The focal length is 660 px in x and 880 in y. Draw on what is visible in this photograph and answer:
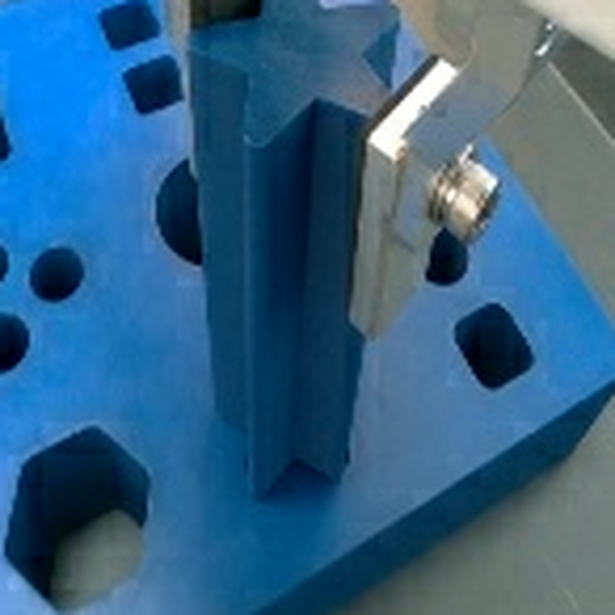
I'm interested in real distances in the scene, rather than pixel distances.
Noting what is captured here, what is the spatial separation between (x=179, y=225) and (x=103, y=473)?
86 mm

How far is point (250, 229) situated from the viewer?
122 millimetres

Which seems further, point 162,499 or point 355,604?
point 355,604

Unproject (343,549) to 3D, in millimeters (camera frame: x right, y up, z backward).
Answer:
(10, -53, -189)

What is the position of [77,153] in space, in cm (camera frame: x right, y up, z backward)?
(-8.8, 4.4, -24.8)

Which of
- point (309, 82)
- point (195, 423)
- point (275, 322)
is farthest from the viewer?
point (195, 423)

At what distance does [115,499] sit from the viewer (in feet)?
0.756

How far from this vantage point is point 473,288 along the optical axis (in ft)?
0.777

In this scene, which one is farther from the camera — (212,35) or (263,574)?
(263,574)

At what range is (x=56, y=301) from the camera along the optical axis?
0.714 ft

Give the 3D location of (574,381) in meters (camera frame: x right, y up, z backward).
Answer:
(0.089, -0.019, -0.223)

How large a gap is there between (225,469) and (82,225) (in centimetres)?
8.9

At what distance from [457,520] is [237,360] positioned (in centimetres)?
10.9

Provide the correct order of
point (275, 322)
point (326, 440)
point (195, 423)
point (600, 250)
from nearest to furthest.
1. point (275, 322)
2. point (326, 440)
3. point (195, 423)
4. point (600, 250)

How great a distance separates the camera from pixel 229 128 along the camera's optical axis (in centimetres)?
12.9

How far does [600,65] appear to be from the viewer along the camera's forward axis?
0.354 metres

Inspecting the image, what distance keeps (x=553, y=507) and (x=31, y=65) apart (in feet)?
0.813

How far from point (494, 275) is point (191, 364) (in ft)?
0.363

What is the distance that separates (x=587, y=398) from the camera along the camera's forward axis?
0.222 metres

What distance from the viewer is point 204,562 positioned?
7.21 inches

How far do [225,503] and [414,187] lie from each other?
0.357ft

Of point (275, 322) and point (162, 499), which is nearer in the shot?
point (275, 322)

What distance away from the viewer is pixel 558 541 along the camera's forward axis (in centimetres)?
25.1
